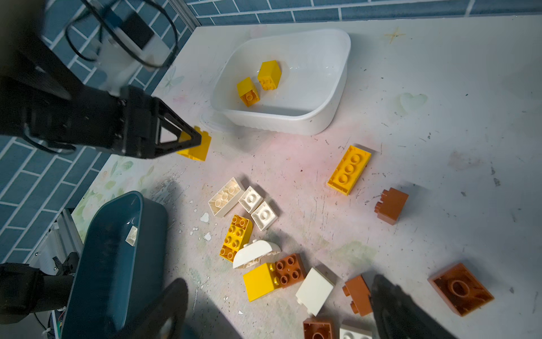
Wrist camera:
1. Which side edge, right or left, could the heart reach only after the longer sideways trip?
Left
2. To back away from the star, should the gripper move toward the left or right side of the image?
Left
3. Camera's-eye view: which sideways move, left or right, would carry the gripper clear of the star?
Left
